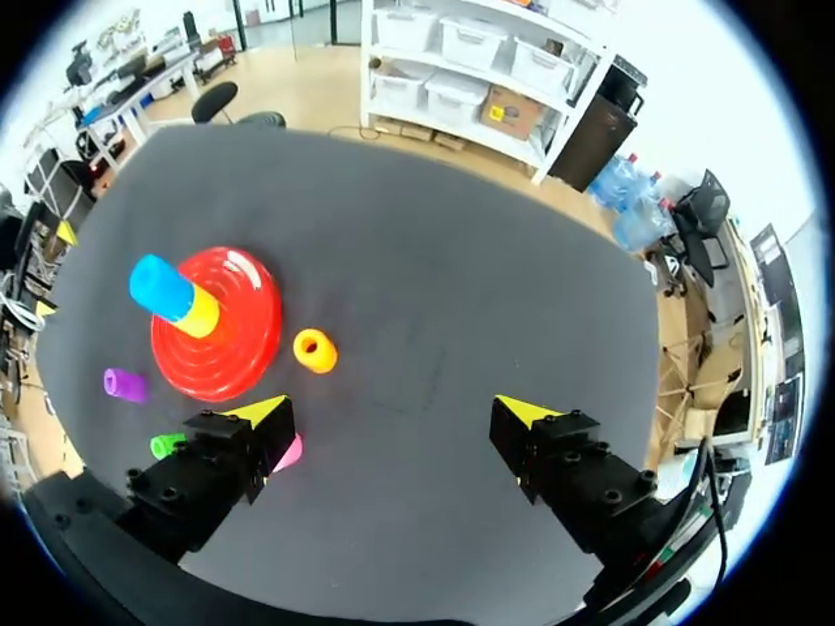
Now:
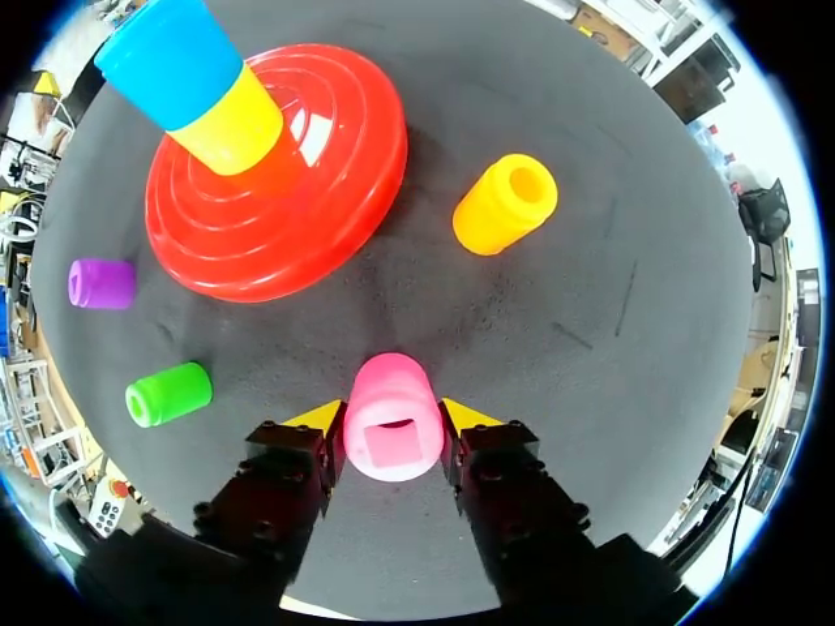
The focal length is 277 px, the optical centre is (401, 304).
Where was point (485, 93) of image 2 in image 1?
[326, 263]
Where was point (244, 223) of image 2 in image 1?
[208, 362]
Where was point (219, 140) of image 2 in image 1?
[190, 323]
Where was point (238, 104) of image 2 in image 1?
[195, 307]
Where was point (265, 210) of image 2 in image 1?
[217, 357]
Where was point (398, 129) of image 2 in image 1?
[270, 311]
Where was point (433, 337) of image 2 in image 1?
[301, 414]
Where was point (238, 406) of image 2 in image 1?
hidden
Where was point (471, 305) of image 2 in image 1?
[318, 396]
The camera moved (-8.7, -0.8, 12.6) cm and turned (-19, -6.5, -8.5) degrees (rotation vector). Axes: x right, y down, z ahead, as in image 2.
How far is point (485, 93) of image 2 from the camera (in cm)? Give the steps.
Same point in image 1: (326, 263)
Lens distortion: too large to triangulate
Depth ~ 13.0 cm
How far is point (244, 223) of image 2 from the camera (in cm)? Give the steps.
Same point in image 1: (208, 362)
Lens distortion: too large to triangulate
Depth ~ 10.6 cm
